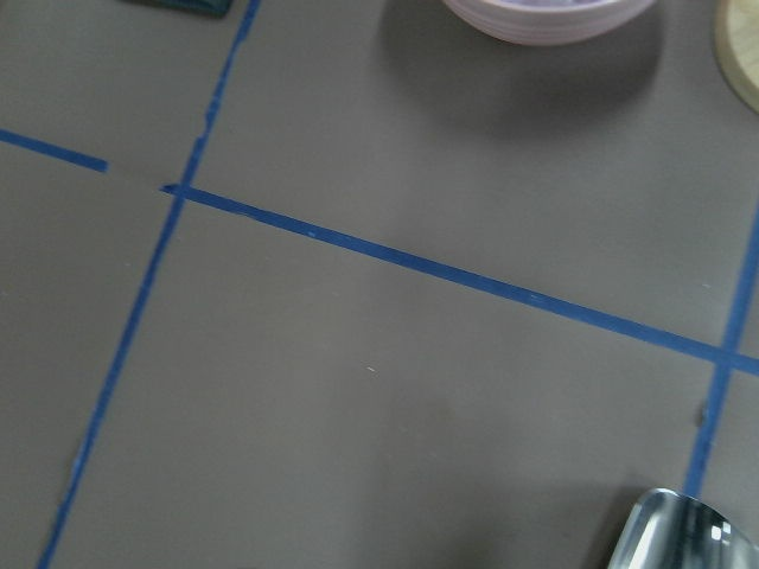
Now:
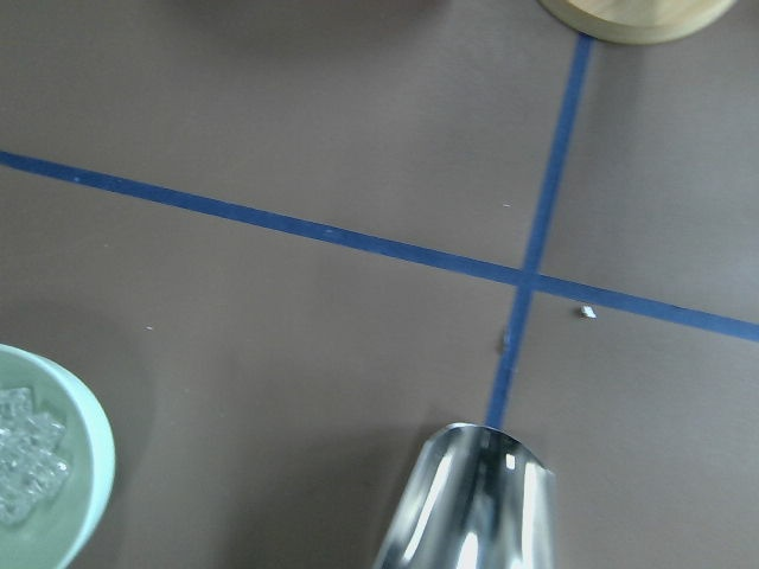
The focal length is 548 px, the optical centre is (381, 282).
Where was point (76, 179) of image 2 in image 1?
[311, 234]
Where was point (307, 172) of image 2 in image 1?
[517, 241]
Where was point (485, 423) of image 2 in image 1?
[683, 492]
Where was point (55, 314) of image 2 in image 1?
[285, 351]
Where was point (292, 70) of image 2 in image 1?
[506, 149]
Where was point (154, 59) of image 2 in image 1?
[383, 134]
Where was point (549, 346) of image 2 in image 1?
[748, 424]
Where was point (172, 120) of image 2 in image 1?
[396, 188]
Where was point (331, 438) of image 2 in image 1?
[530, 489]
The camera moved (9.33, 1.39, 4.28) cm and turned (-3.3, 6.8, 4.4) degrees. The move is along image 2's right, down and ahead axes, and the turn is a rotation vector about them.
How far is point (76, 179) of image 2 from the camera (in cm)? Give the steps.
In image 1: (311, 234)
Lens distortion: small
Without the rotation = (311, 234) rotated by (3.3, -6.8, -4.4) degrees = (238, 209)
Parallax in x = 238 − 76 = 162 px
Pixels from centre = 238 − 381 = -143 px
Depth = (focal length × move right − pixels from centre × move ahead) ÷ parallax = (548 × 9.33 − (-143) × 4.28) ÷ 162 = (5112.84 − (-612.04)) ÷ 162 = 5724.88 ÷ 162 = 35.3 cm
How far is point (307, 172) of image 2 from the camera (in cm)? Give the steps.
In image 1: (517, 241)
Lens distortion: small
Without the rotation = (517, 241) rotated by (3.3, -6.8, -4.4) degrees = (446, 203)
Parallax in x = 446 − 307 = 139 px
Pixels from centre = 446 − 381 = 65 px
Depth = (focal length × move right − pixels from centre × move ahead) ÷ parallax = (548 × 9.33 − 65 × 4.28) ÷ 139 = (5112.84 − 278.2) ÷ 139 = 4834.64 ÷ 139 = 34.8 cm
